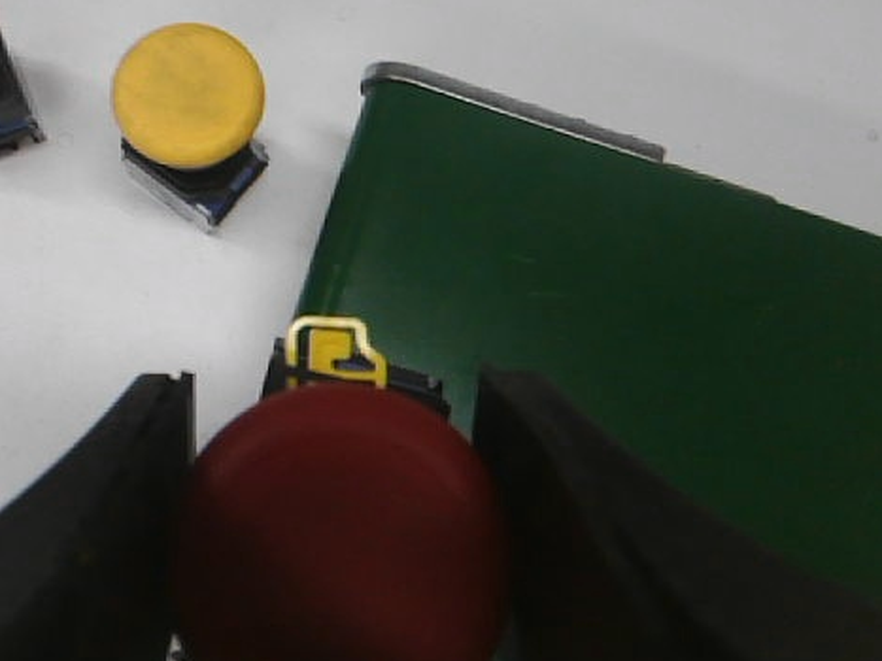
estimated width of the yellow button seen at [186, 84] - 3.7 centimetres.
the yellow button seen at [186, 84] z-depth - 23.2 centimetres.
